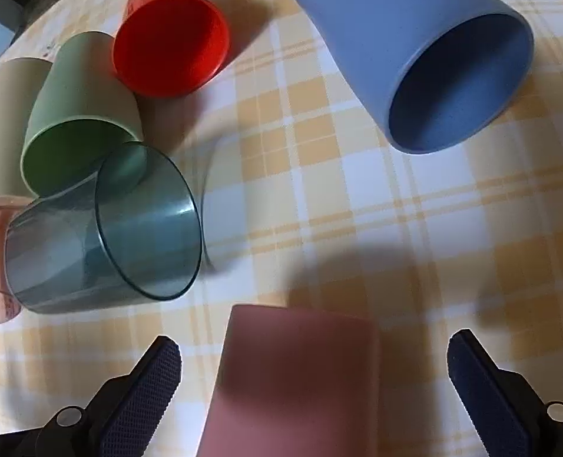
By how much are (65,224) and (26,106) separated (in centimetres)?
15.1

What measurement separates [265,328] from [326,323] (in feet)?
0.064

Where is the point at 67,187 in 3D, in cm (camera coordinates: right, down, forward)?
(-9.2, -1.8, 13.6)

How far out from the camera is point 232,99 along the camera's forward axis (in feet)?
0.633

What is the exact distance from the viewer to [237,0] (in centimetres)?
21.5

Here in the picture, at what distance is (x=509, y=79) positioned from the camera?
12.3 cm

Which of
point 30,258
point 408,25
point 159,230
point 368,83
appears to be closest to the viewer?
point 408,25

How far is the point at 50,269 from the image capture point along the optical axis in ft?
0.443

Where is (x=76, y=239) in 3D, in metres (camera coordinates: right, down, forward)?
(-0.079, 0.003, 0.124)

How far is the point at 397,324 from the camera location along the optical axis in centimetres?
14.0

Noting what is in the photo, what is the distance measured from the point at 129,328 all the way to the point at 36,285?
61 mm

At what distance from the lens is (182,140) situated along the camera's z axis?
199mm

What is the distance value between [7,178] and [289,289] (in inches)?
8.15

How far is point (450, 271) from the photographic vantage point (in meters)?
0.137

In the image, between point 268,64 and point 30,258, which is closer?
point 30,258

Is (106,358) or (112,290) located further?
(106,358)

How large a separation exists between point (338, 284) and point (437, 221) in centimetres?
5.0

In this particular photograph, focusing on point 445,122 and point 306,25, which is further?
point 306,25

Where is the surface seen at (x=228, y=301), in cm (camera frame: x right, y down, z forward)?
(-2.5, 3.4, 16.8)

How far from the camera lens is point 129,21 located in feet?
0.501

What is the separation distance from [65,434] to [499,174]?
177 millimetres

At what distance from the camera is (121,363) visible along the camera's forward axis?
0.184 meters

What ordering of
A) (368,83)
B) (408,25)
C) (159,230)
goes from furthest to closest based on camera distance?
(159,230)
(368,83)
(408,25)
